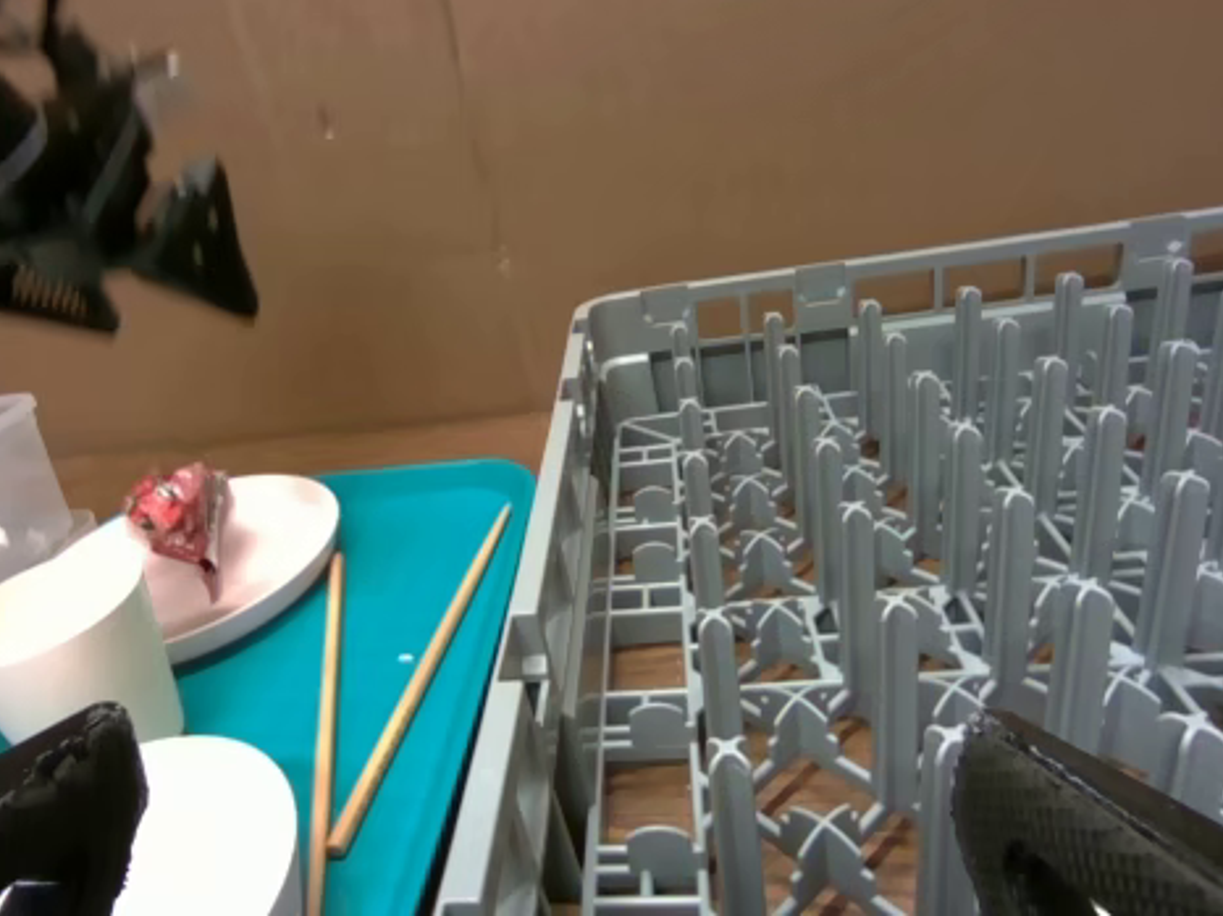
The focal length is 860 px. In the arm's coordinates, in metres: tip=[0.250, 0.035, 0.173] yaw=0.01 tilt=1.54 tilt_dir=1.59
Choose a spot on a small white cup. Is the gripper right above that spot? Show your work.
Small white cup: at (53, 649)
Spot straight below the gripper: below the picture
Gap right in the picture: about -0.203 m
Gap up in the picture: about 0.175 m
Picture right, in the arm's axes = (cos(yaw), sin(yaw)) = (cos(0.01), sin(0.01)) = (1.000, 0.010)
Picture up, in the arm's axes = (-sin(yaw), cos(yaw)) = (-0.010, 1.000)
Move = gap right * picture right + gap up * picture up = -0.203 * (1.000, 0.010) + 0.175 * (-0.010, 1.000) = (-0.205, 0.173) m
Goal = tip + move = (0.250, 0.035) + (-0.205, 0.173) = (0.045, 0.208) m
Distance to move = sqrt((-0.205)^2 + 0.173^2) = 0.268 m
Lined up (within 0.02 m)? 0.268 >= 0.02, so no
